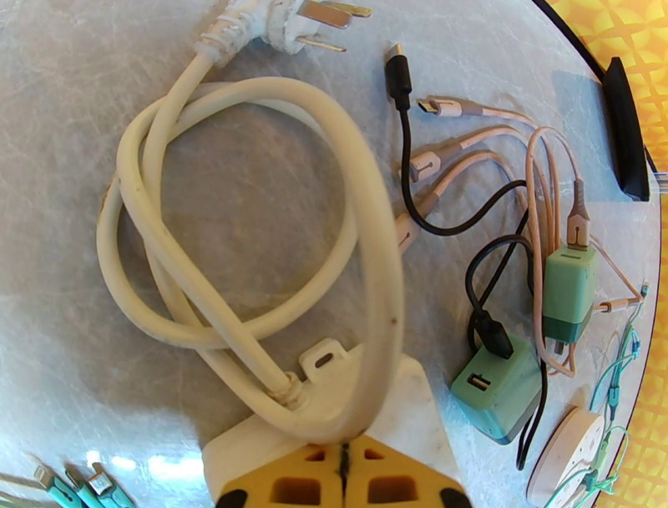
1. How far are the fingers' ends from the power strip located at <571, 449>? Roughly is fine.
about 23 cm
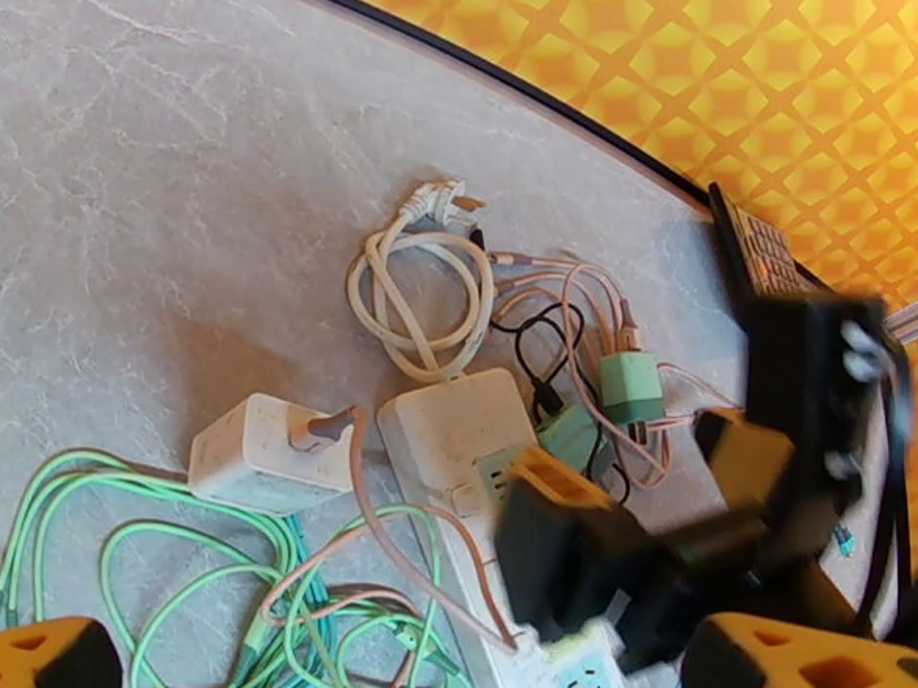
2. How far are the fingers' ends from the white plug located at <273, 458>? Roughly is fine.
about 16 cm
